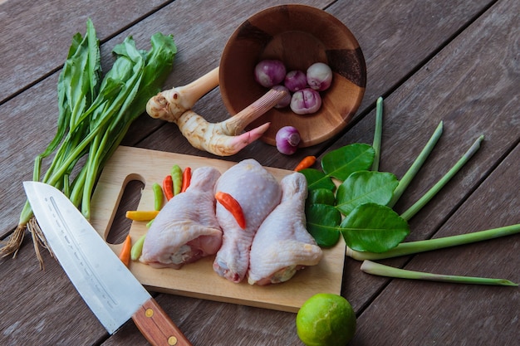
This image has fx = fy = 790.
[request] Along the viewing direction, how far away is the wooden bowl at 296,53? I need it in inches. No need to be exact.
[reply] Looks like 36 inches.
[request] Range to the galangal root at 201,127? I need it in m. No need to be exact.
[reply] About 0.90 metres from the camera.
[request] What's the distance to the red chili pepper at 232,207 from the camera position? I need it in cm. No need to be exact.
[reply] I'd say 81 centimetres.
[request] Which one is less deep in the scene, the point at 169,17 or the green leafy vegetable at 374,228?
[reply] Closer: the green leafy vegetable at 374,228
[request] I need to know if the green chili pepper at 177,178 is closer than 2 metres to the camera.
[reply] yep
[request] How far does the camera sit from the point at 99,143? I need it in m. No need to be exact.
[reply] That's 0.89 metres.
